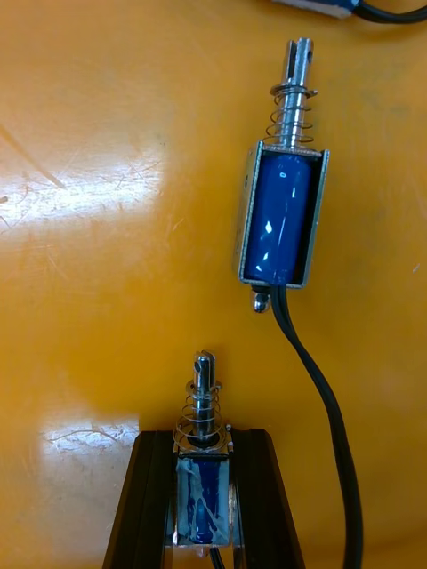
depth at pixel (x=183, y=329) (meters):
0.093
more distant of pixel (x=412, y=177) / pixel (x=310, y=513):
pixel (x=310, y=513)
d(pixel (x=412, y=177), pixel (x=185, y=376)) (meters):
0.077
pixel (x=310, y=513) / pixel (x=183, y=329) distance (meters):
0.073
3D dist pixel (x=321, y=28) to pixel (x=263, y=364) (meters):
0.083
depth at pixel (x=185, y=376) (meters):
0.096
